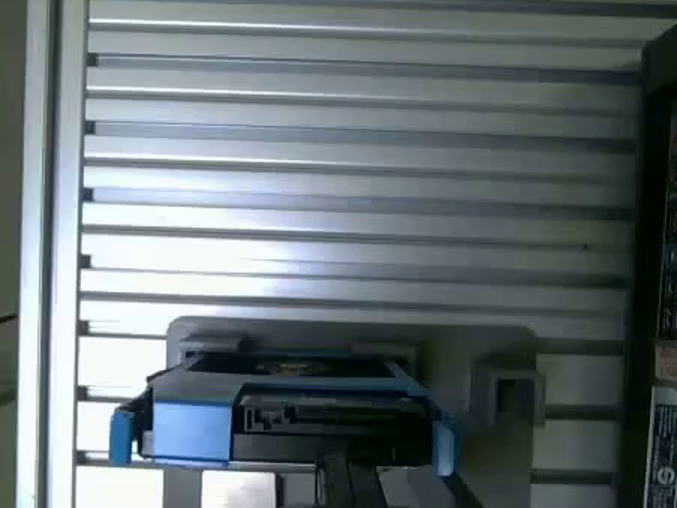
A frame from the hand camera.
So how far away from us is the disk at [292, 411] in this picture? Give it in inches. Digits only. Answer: 7.7
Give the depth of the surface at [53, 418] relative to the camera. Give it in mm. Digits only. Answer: 337
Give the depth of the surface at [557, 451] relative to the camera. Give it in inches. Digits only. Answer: 13.7
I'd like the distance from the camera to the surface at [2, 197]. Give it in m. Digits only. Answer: 1.066
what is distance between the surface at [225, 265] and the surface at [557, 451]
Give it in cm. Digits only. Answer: 22.4
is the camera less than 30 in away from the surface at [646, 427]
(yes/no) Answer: yes
